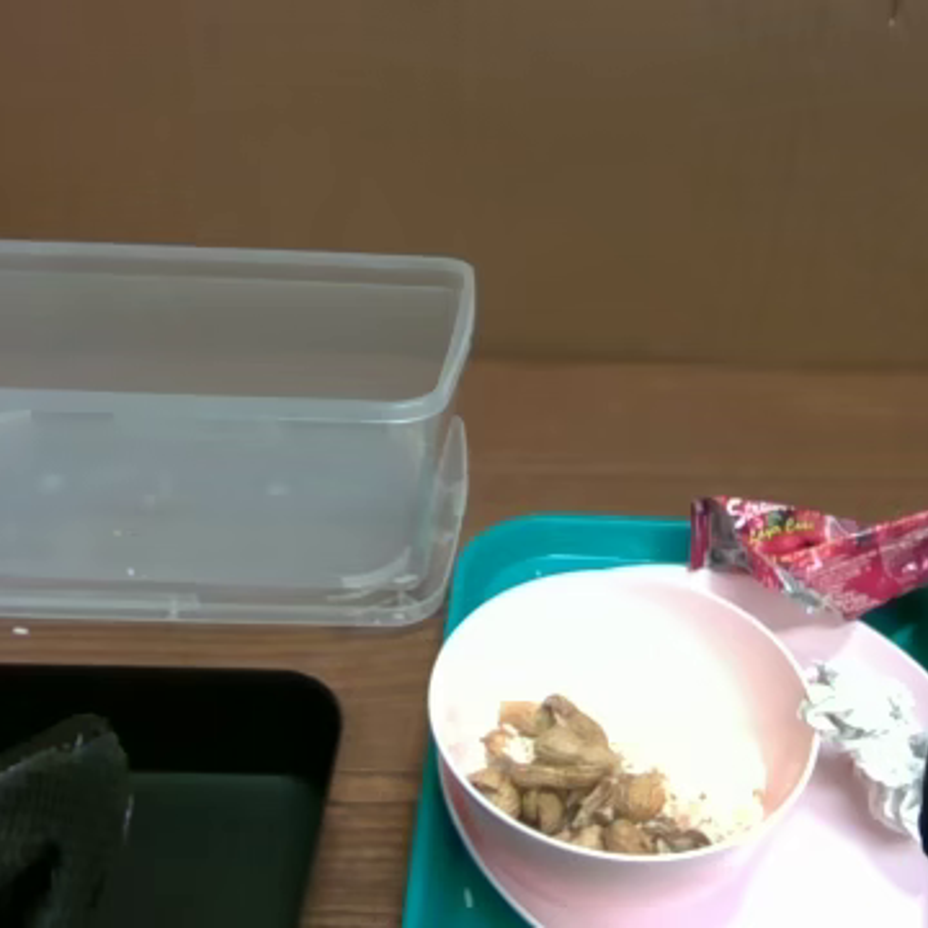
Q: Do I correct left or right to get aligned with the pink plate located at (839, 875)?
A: right
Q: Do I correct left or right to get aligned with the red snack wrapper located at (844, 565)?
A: right
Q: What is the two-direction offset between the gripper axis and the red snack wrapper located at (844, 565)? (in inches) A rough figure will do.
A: 5 in right / 5 in down
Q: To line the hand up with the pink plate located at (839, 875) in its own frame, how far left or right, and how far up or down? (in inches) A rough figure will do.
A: 4 in right / 6 in down
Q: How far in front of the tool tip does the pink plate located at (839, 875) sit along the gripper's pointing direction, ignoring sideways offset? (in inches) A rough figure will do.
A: 4 in
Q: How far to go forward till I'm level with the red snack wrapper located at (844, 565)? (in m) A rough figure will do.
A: 0.24 m
